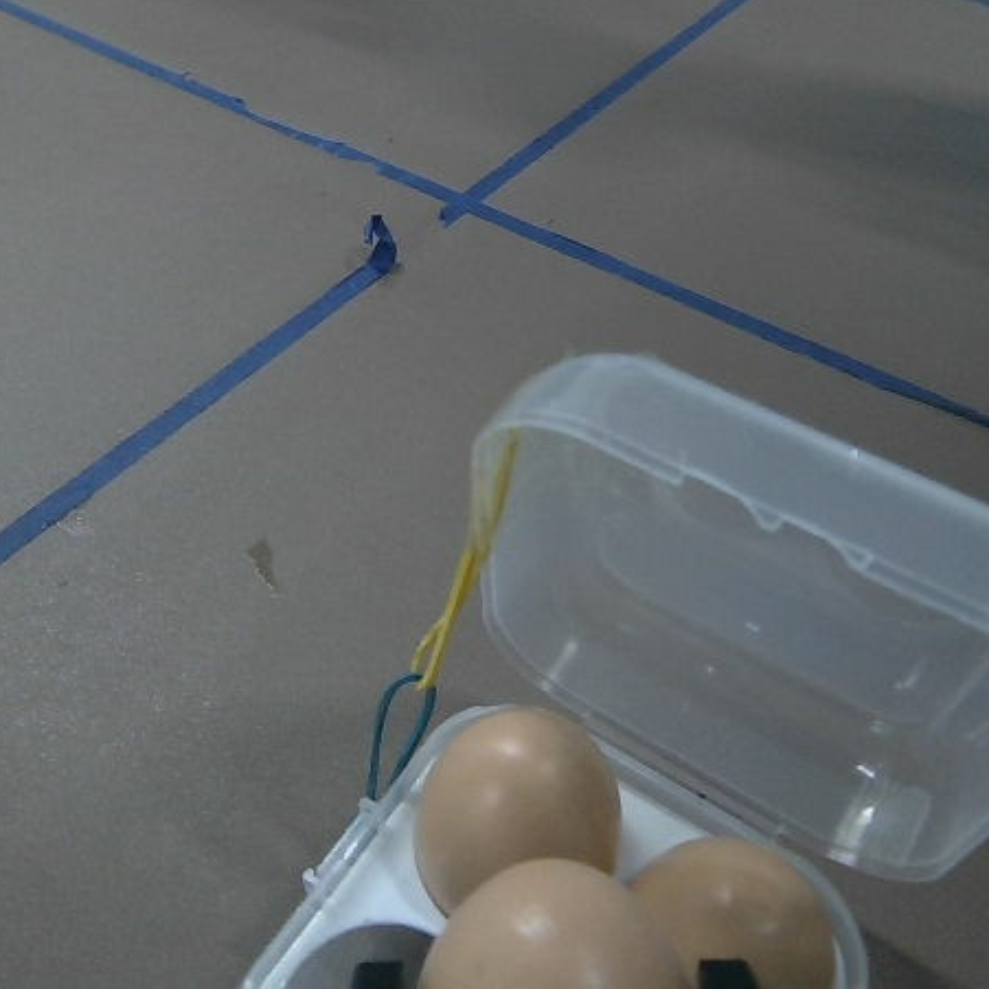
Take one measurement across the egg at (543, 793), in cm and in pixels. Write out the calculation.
True span: about 4.0 cm
Opposite edges: (418, 825), (613, 776)
Apparent span = sqrt((613 - 418)^2 + (825 - 776)^2) = 201 px
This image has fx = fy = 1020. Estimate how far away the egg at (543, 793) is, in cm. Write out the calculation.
Distance from the camera = focal length * true span / apparent span = 1020 * 4.0 / 201 = 20.3 cm
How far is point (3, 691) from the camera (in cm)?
27.1
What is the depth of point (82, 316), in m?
0.381
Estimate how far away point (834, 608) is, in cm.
20.4
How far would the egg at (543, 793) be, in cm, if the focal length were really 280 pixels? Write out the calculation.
Distance from the camera = focal length * true span / apparent span = 280 * 4.0 / 201 = 5.6 cm
